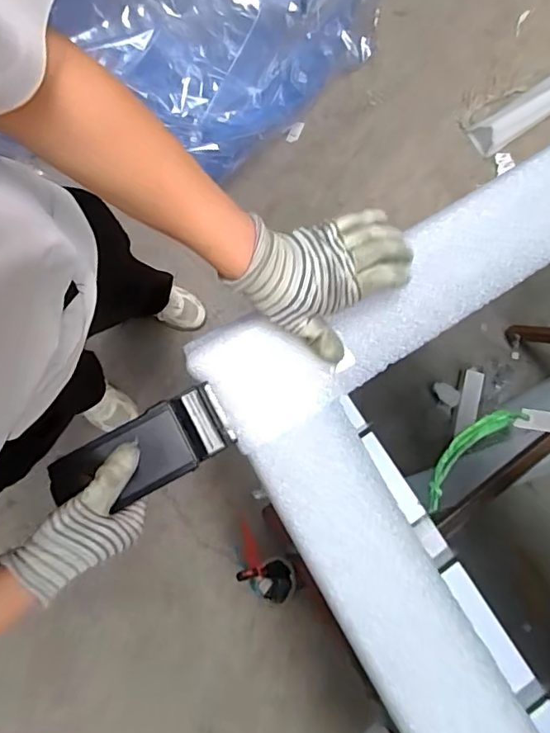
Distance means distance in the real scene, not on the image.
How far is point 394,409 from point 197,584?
672mm

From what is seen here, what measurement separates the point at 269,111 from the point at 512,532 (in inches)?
51.63

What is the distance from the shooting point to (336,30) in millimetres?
1414

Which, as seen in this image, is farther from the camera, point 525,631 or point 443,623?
point 525,631

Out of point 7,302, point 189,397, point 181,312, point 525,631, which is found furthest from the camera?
point 525,631

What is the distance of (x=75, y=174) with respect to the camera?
325mm

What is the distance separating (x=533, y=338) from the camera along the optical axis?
1.394 metres

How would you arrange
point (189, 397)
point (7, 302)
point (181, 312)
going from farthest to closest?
point (181, 312) → point (189, 397) → point (7, 302)

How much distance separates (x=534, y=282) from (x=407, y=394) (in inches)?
17.63

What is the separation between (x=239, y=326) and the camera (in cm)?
46.4

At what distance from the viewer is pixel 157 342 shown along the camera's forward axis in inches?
52.52

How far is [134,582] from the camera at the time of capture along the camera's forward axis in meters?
1.395

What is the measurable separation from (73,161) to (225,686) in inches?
52.57

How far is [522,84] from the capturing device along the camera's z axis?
1531mm

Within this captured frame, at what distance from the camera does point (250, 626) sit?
1346 mm

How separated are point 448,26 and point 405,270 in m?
1.519

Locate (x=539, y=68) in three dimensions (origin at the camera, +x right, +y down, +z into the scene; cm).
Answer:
(79.9, -91.4, 153.5)

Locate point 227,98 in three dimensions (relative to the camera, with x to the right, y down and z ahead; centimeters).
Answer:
(-13.5, -75.5, 135.0)

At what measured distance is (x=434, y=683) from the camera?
473 millimetres

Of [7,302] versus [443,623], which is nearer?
[7,302]

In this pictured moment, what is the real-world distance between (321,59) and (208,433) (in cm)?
135.5

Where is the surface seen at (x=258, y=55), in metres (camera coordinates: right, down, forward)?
(-0.049, -0.925, 1.417)

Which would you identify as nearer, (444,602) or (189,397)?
(189,397)
